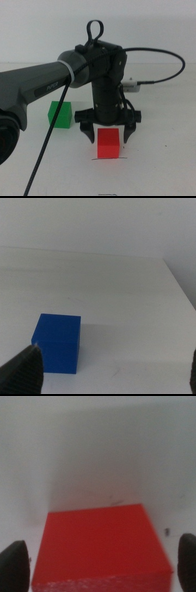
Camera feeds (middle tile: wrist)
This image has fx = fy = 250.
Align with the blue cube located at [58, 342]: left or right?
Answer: I'd say left.
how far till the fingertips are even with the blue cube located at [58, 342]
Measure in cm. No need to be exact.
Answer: 13 cm along the approach axis.
